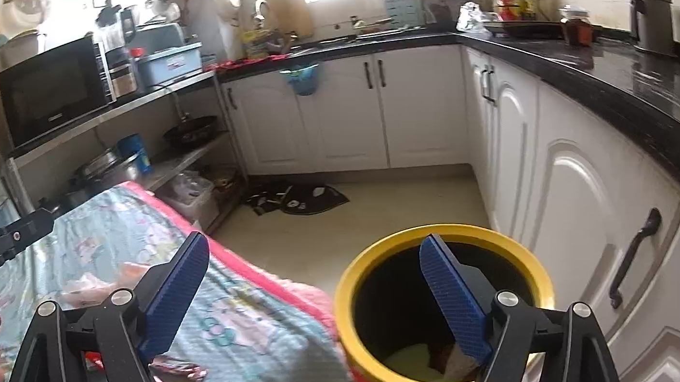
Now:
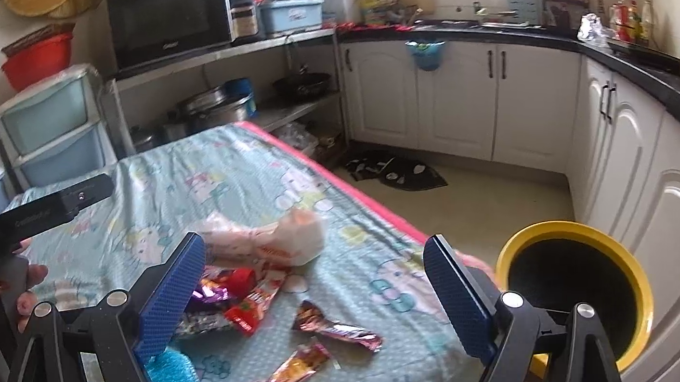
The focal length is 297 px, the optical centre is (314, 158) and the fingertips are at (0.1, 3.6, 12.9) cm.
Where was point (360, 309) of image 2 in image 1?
[191, 345]
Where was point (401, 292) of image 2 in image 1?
[225, 327]
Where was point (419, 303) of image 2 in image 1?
[239, 337]
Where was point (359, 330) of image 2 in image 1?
[186, 363]
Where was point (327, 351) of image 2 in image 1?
out of view
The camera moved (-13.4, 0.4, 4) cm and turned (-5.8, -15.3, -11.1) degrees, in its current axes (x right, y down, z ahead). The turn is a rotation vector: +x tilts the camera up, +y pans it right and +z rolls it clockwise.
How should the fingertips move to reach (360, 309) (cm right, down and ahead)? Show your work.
Same point in image 1: (191, 345)
Lens distortion: too large to triangulate
Depth ≈ 25.2 cm
Right of the camera ≈ 4.4 cm
Down from the camera ≈ 14.3 cm
Offset = (right, down, depth) - fingertips = (4.4, 14.3, 25.2) - (0.1, 3.6, 12.9) = (4.3, 10.7, 12.3) cm
Between the fingers? no
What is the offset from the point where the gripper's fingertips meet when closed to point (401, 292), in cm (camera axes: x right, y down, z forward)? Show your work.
Same point in image 1: (225, 327)
Lens distortion: too large to triangulate
Depth ≈ 26.2 cm
Right of the camera ≈ 8.6 cm
Down from the camera ≈ 13.2 cm
Offset = (right, down, depth) - fingertips = (8.6, 13.2, 26.2) - (0.1, 3.6, 12.9) = (8.5, 9.6, 13.3) cm
Between the fingers? no
